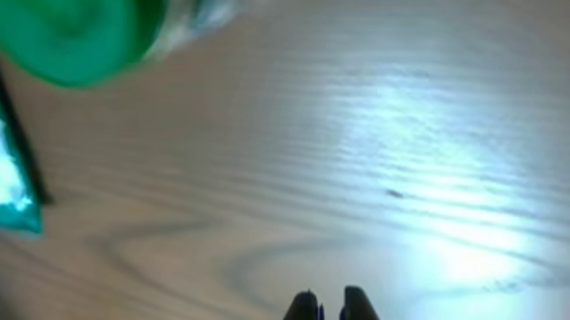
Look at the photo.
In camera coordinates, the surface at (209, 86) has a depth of 26.1 cm.
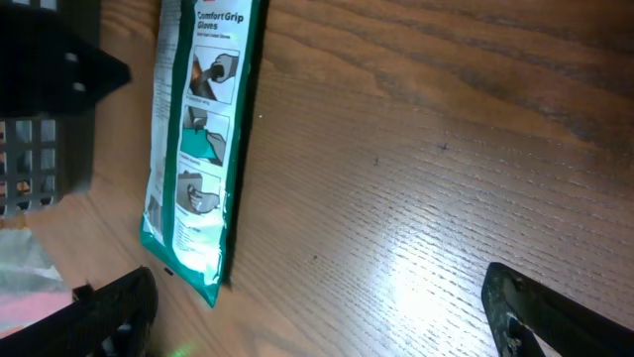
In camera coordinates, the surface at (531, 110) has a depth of 14.0 cm.
